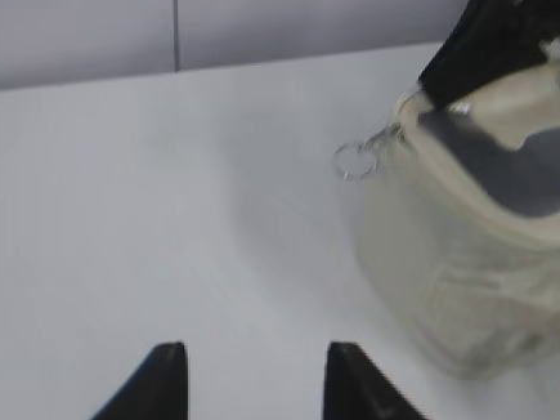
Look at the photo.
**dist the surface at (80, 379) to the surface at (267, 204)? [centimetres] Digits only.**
21.2

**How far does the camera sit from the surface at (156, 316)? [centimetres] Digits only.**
45.6

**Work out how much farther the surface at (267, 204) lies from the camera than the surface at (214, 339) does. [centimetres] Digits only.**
9.6

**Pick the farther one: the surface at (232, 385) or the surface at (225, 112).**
surface at (225, 112)

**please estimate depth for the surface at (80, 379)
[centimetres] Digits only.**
41.7

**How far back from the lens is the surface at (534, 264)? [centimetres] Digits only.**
36.8

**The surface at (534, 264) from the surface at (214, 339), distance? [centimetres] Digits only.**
21.4

